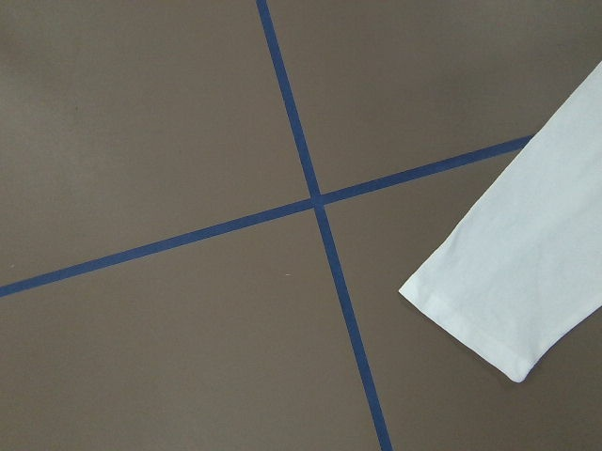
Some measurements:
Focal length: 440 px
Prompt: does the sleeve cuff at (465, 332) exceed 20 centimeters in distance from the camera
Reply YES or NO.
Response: YES

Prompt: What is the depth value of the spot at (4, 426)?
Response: The image puts the spot at (4, 426) at a depth of 43.0 centimeters.

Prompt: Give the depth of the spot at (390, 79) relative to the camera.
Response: The range from the camera to the spot at (390, 79) is 42.0 centimeters.

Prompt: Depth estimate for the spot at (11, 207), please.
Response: The distance from the camera to the spot at (11, 207) is 44.3 centimeters.

